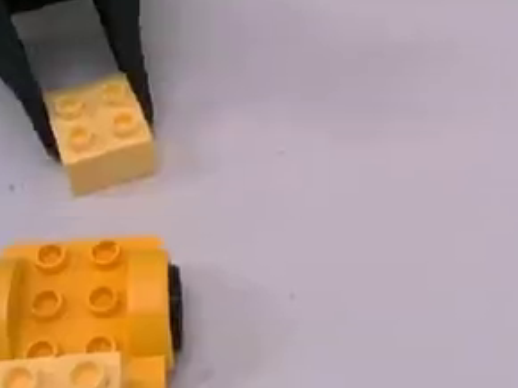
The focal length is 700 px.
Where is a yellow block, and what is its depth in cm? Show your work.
Pixel: (99, 124)
Opposite edges: (89, 85), (116, 183)
Apparent size = sqrt((116 - 89)^2 + (183 - 85)^2) = 102 px
Real size ≈ 3.9 cm
Distance = focal length * real size / apparent size = 700 * 3.9 / 102 = 26.8 cm
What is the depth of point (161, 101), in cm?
29.0
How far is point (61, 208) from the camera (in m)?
0.252
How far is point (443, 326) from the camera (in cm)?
23.5
